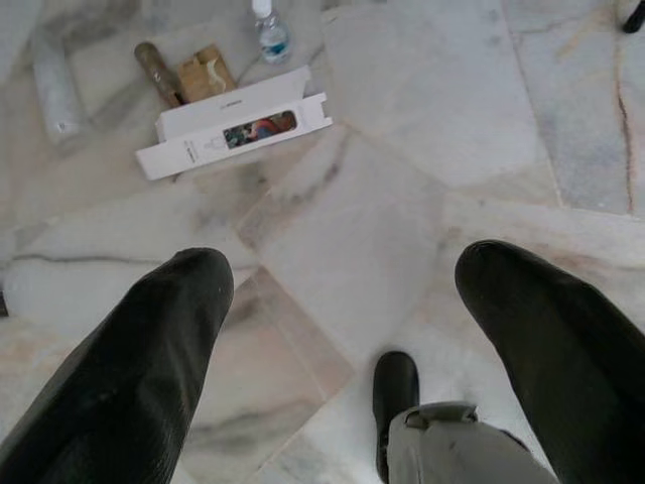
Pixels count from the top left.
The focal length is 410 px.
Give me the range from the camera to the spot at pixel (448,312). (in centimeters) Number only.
64.7
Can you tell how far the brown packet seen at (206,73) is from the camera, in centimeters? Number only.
74.6
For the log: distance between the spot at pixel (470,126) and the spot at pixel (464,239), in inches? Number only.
7.7
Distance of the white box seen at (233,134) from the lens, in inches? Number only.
27.9
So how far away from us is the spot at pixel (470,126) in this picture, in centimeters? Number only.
69.0
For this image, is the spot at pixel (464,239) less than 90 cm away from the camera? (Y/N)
Y.
